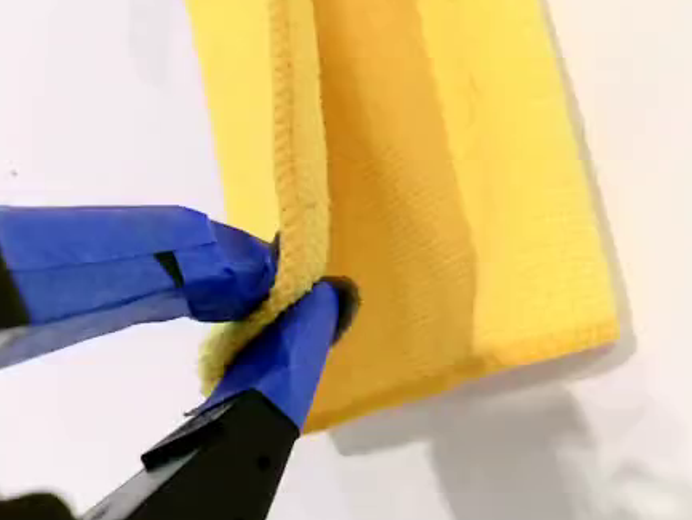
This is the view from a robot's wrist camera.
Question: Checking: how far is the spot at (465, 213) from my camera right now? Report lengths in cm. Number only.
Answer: 18

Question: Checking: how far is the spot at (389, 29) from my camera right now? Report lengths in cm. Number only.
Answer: 20

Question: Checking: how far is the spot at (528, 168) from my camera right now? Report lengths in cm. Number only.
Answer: 18

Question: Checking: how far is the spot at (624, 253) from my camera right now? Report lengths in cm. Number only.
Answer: 18

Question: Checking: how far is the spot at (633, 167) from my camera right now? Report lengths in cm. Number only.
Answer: 18

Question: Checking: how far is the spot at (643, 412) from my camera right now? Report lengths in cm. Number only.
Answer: 18

